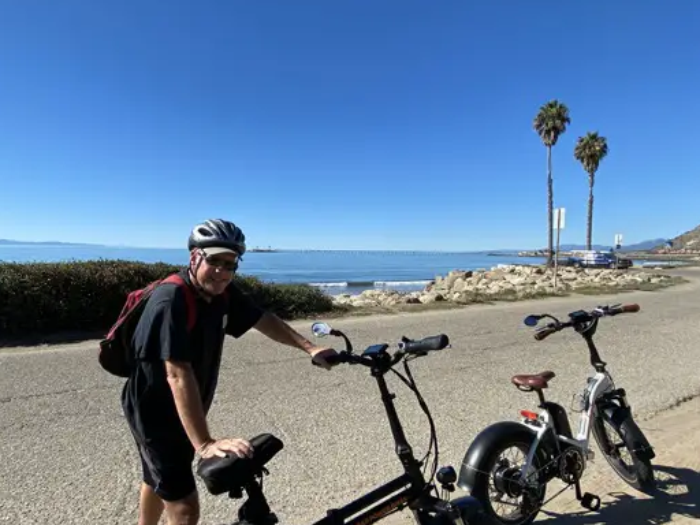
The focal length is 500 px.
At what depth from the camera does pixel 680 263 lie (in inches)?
2385

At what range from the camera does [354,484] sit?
3888 millimetres

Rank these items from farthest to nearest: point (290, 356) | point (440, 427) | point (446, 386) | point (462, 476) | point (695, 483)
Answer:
1. point (290, 356)
2. point (446, 386)
3. point (440, 427)
4. point (695, 483)
5. point (462, 476)

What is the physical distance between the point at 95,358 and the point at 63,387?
154cm

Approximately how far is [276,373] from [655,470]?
4.49 m

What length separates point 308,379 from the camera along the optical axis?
6915 mm

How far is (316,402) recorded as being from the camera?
19.5 ft

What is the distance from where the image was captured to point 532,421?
11.8 feet

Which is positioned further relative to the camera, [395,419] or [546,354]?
[546,354]

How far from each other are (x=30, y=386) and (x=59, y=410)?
46.4 inches

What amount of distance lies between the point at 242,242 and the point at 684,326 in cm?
1370

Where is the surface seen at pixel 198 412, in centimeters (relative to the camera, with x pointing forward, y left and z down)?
(187, 60, 59)

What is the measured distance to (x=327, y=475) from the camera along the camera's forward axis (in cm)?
403

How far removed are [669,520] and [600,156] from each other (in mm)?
51050

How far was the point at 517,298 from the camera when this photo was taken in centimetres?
1872

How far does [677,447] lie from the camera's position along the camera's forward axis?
5.11 m

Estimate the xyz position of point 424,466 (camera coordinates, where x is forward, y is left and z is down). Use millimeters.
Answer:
(2368, -340, 972)

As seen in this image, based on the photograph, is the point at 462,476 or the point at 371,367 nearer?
the point at 371,367

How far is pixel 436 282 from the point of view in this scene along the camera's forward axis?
37820 millimetres

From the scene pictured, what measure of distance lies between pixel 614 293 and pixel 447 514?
2252 centimetres

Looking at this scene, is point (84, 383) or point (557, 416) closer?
point (557, 416)

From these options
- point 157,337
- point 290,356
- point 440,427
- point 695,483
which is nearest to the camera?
point 157,337

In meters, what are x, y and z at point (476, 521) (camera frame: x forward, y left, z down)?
(2.24, -0.55, 1.16)
